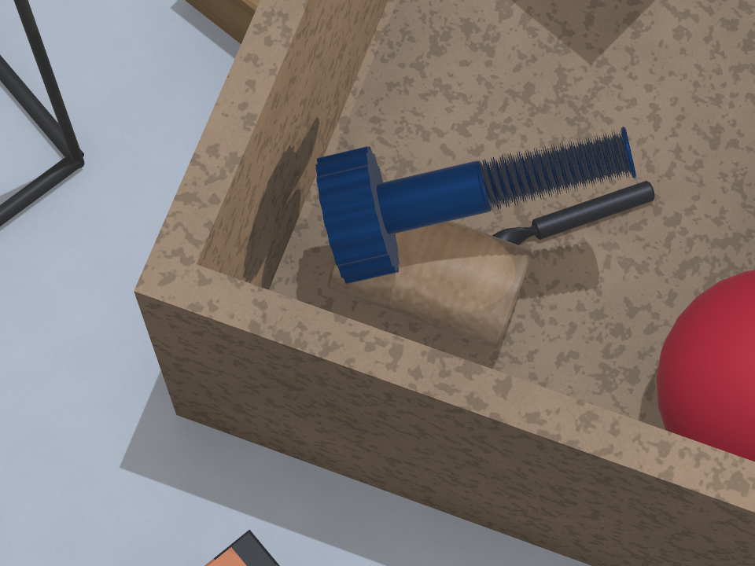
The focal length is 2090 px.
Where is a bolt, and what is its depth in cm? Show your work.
Position in the image: (442, 195)
Edge pixels: (324, 222), (631, 152)
Apparent size = sqrt((631 - 324)^2 + (222 - 152)^2) = 315 px
Actual size ≈ 9.1 cm
Distance from the camera = focal length * actual size / apparent size = 2090 * 9.1 / 315 = 60.4 cm
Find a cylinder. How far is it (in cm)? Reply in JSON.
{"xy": [448, 281], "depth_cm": 63.4}
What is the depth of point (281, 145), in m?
0.610
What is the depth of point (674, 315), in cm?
66.8
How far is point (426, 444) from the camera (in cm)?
58.3
